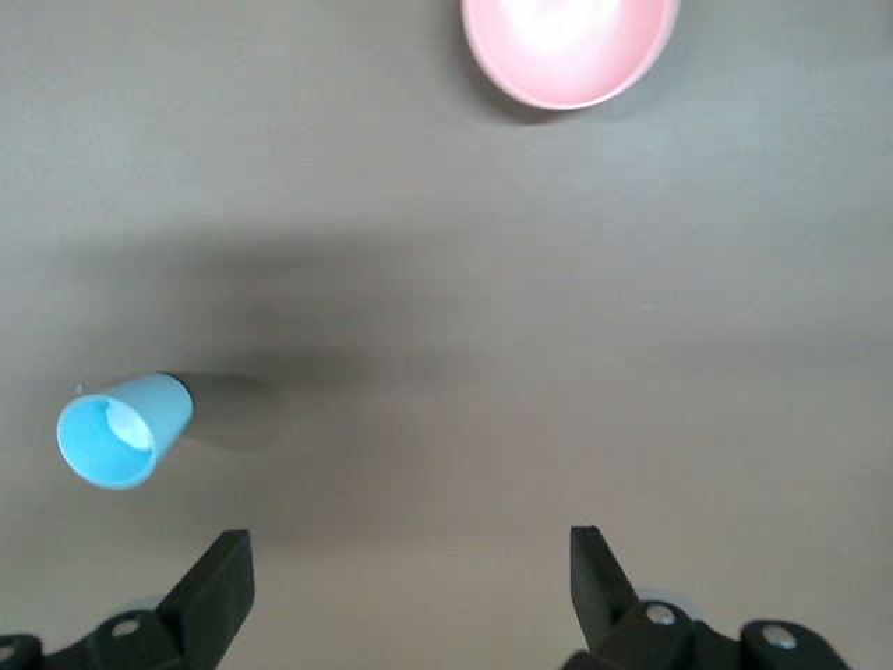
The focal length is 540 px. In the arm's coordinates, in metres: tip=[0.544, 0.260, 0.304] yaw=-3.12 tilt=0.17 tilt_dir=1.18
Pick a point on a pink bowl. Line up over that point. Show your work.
Pink bowl: at (560, 55)
Where the gripper would land: (457, 311)
Error right in the image ≈ 0.076 m
Error up in the image ≈ 0.194 m
Image right, in the arm's axes = (cos(yaw), sin(yaw)) = (cos(-3.12), sin(-3.12)) = (-1.000, -0.022)
Image up, in the arm's axes = (-sin(yaw), cos(yaw)) = (0.022, -1.000)
Move = error right · image right + error up · image up = 0.076 · (-1.000, -0.022) + 0.194 · (0.022, -1.000) = (-0.072, -0.196) m
New position = tip + move = (0.544, 0.260) + (-0.072, -0.196) = (0.472, 0.064) m
Distance to move = √((-0.072)² + (-0.196)²) = 0.209 m
Lined up already (within 0.02 m)? 0.209 ≥ 0.02, so no
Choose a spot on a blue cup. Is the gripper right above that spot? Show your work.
Blue cup: at (116, 432)
Where the gripper would land: (457, 311)
Error right in the image ≈ -0.291 m
Error up in the image ≈ -0.097 m
Image right, in the arm's axes = (cos(yaw), sin(yaw)) = (cos(-3.12), sin(-3.12)) = (-1.000, -0.022)
Image up, in the arm's axes = (-sin(yaw), cos(yaw)) = (0.022, -1.000)
Move = error right · image right + error up · image up = -0.291 · (-1.000, -0.022) + (-0.097) · (0.022, -1.000) = (0.289, 0.103) m
New position = tip + move = (0.544, 0.260) + (0.289, 0.103) = (0.833, 0.363) m
Distance to move = √(0.289² + 0.103²) = 0.307 m
Lined up (within 0.02 m)? 0.307 ≥ 0.02, so no
